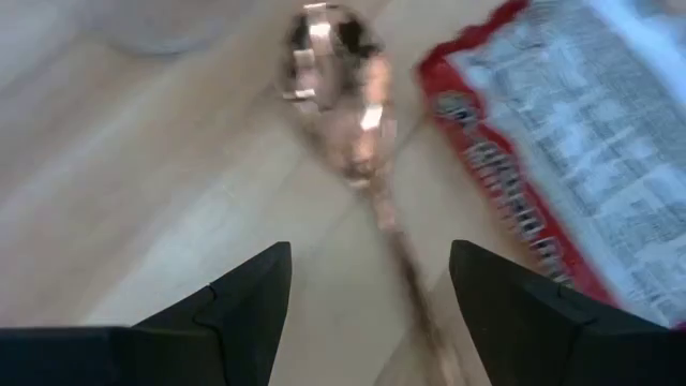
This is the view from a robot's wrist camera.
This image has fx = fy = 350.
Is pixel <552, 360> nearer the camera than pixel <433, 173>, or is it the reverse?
Pixel <552, 360>.
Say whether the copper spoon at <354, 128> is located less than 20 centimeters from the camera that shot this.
Yes.
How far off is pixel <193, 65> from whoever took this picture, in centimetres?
13 centimeters.
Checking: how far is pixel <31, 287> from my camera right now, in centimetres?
11 centimeters.
